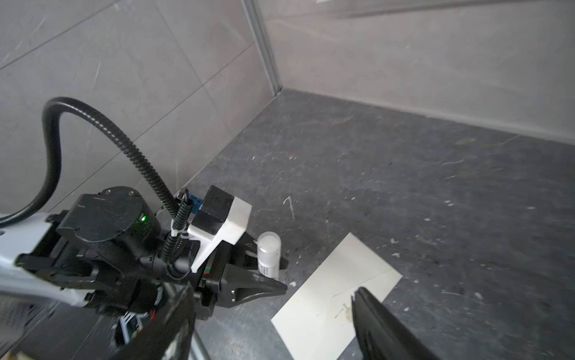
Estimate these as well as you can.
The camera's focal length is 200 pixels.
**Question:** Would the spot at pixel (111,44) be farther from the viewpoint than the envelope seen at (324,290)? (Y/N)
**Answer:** Y

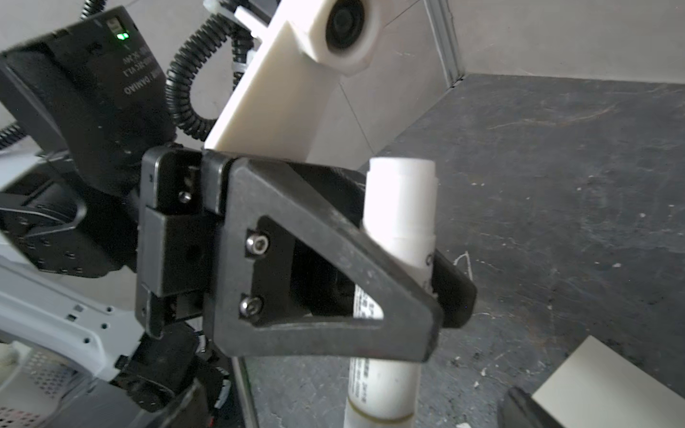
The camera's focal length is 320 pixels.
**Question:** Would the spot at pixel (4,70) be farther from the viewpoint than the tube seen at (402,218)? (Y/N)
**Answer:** Y

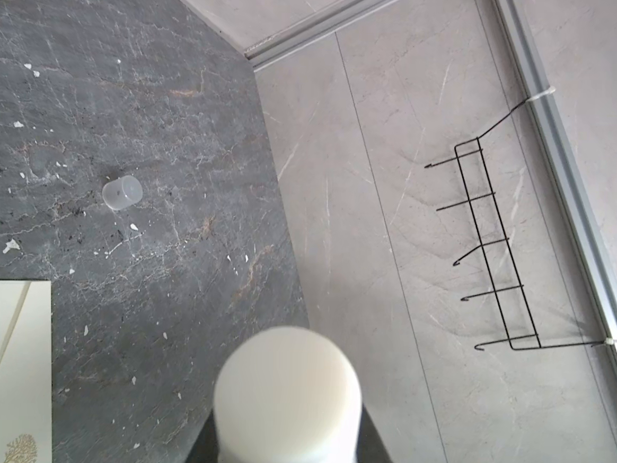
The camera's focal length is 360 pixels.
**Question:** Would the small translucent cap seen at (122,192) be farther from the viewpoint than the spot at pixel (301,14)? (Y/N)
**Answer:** N

